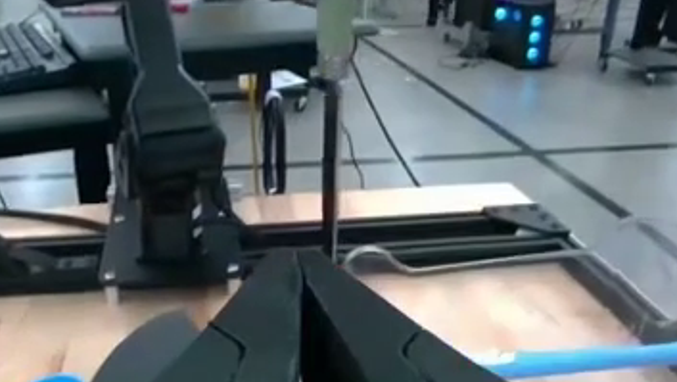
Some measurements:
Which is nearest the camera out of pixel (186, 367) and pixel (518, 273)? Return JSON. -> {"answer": "pixel (186, 367)"}
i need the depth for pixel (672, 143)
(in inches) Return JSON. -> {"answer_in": 141.1}
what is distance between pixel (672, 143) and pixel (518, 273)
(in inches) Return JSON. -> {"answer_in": 133.1}
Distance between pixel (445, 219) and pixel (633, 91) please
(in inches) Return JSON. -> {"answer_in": 170.2}
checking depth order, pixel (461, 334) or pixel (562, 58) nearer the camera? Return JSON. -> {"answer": "pixel (461, 334)"}
